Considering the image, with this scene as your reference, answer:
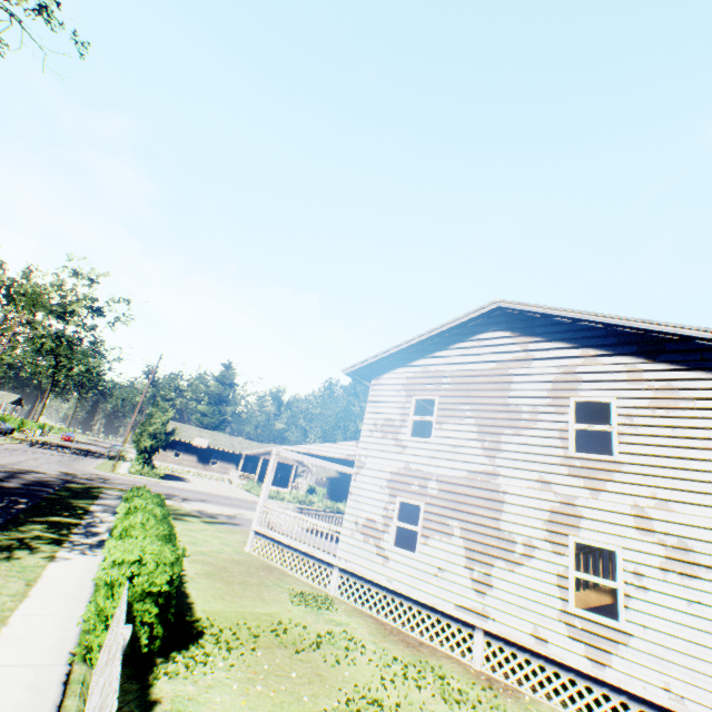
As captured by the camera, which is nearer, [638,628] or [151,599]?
[151,599]

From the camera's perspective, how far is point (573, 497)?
8.91 meters

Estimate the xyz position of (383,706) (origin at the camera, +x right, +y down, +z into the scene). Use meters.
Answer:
(0.48, 6.18, 6.27)

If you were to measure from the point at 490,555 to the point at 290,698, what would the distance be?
589 centimetres

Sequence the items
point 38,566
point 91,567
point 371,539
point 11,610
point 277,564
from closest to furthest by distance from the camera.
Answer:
1. point 11,610
2. point 38,566
3. point 91,567
4. point 371,539
5. point 277,564

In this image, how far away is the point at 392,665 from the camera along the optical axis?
7969 mm

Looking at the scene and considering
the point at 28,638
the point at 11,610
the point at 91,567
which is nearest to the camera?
the point at 28,638

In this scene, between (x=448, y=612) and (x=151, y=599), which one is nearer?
(x=151, y=599)

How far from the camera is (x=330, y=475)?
6600 centimetres

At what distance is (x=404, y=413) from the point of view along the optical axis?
13.0 metres

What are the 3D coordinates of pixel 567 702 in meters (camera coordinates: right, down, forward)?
(4.56, 7.45, 7.66)

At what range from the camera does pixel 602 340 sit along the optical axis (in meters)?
9.89

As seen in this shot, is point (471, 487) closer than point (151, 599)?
No

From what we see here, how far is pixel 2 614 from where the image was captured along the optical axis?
21.0 feet

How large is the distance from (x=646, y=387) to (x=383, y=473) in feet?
26.4

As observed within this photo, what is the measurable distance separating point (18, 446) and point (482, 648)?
48.6 meters

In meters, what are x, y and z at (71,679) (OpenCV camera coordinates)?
(-4.14, 4.71, 5.18)

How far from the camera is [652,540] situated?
7754mm

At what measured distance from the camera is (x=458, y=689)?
296 inches

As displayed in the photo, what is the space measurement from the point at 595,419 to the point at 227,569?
14958 millimetres

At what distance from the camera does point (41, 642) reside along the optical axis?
5.88 meters

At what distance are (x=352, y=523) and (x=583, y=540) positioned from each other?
7076 mm

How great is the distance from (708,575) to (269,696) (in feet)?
28.3
